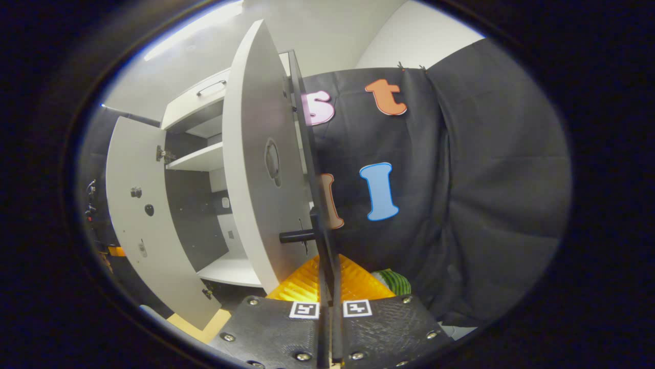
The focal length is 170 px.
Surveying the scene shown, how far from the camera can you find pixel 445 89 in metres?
0.479

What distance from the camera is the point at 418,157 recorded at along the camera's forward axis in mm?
602

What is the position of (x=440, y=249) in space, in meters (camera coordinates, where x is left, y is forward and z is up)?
(-0.580, 0.655, -0.362)

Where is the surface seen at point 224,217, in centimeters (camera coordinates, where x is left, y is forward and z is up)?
(44.6, 59.1, -14.1)

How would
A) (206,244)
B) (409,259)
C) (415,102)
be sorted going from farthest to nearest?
(409,259) → (415,102) → (206,244)

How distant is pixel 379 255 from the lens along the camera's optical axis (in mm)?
708

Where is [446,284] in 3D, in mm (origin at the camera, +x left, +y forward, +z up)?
(-713, 632, -660)

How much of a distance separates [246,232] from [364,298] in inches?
3.19

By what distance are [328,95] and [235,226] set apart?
2.558 feet

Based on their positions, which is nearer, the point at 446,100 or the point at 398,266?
the point at 446,100

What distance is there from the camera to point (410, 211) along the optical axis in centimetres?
64.3

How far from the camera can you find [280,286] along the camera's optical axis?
0.274 feet

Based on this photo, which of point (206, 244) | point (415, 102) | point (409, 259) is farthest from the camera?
point (409, 259)

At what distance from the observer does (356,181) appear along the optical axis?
26.62 inches

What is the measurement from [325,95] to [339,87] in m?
0.081

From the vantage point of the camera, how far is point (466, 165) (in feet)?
1.570

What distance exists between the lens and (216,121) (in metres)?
0.408

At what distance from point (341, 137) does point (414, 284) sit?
103.4 centimetres

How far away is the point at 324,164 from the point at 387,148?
0.909 feet

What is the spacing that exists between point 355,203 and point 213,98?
67.3 cm

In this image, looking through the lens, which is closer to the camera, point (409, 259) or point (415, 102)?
point (415, 102)

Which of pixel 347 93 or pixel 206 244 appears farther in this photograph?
pixel 347 93

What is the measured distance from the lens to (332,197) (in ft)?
2.267
